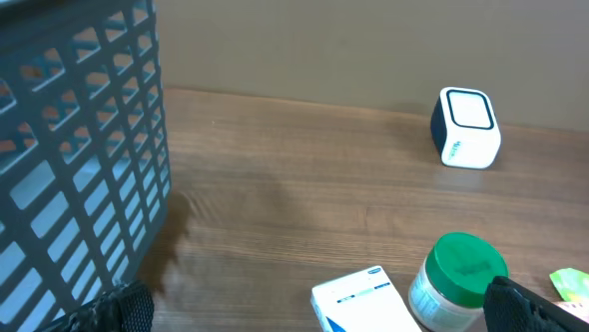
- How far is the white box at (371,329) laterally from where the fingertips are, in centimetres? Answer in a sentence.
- Lining my fingers up with the white box at (371,329) takes a sideways move of 4.8 cm right.
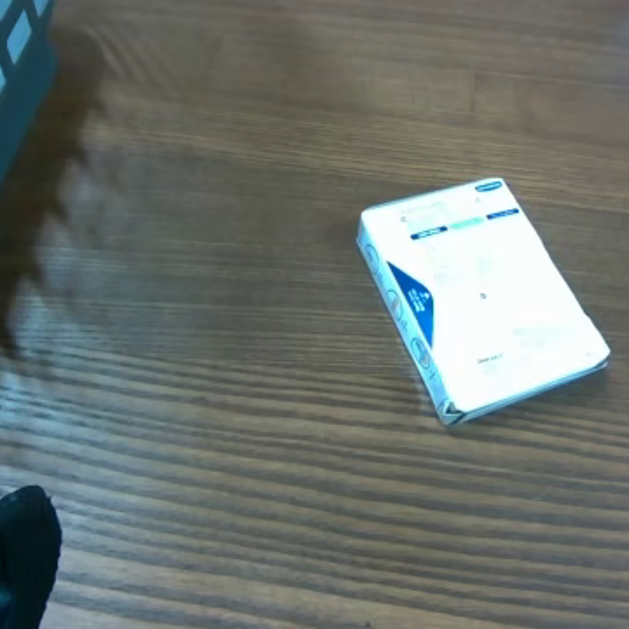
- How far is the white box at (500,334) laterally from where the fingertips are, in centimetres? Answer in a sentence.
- Lining my fingers up with the white box at (500,334) takes a sideways move of 6.5 cm right.
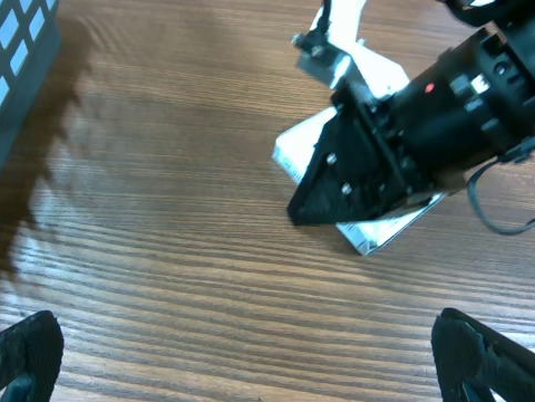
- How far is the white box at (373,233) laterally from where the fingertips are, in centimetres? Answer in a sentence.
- Lining my fingers up with the white box at (373,233) takes a sideways move of 8.4 cm right.
